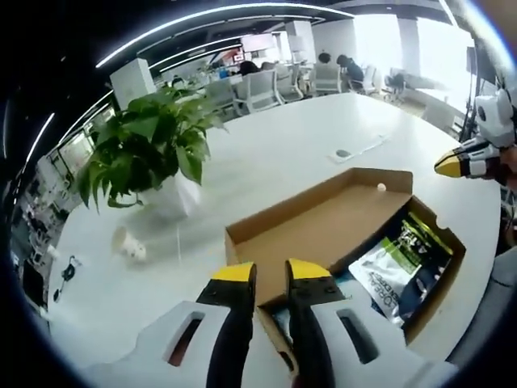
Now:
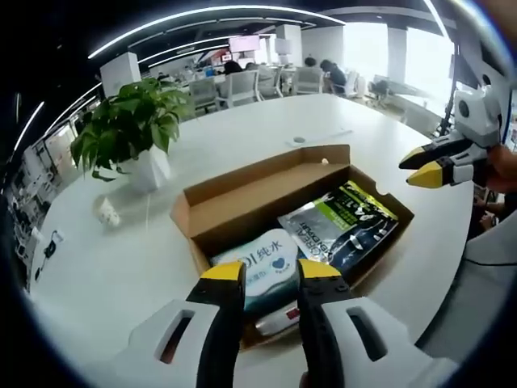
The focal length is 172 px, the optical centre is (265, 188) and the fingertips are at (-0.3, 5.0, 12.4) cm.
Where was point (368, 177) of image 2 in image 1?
[430, 209]
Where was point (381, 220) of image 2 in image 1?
[440, 257]
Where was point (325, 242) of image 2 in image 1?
[396, 289]
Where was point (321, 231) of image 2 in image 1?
[392, 278]
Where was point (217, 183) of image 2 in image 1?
[266, 217]
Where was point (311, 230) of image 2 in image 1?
[382, 278]
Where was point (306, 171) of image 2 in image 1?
[363, 199]
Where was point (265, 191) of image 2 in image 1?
[320, 225]
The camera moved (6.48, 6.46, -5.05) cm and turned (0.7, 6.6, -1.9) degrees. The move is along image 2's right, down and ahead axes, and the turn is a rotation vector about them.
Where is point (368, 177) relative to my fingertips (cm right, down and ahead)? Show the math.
In image 1: (430, 209)
Lens distortion: too large to triangulate
Depth by eye ~ 25.5 cm
Right of the camera ~ 17.6 cm
Down from the camera ~ -1.9 cm
Offset = (right, down, depth) - fingertips = (17.6, -1.9, 25.5) - (-0.3, 5.0, 12.4) = (17.9, -6.9, 13.1) cm
Between the fingers? no
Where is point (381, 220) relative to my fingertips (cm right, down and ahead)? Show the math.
In image 1: (440, 257)
Lens distortion: too large to triangulate
Depth by eye ~ 21.4 cm
Right of the camera ~ 17.6 cm
Down from the camera ~ 4.8 cm
Offset = (right, down, depth) - fingertips = (17.6, 4.8, 21.4) - (-0.3, 5.0, 12.4) = (17.9, -0.2, 9.0) cm
Between the fingers? no
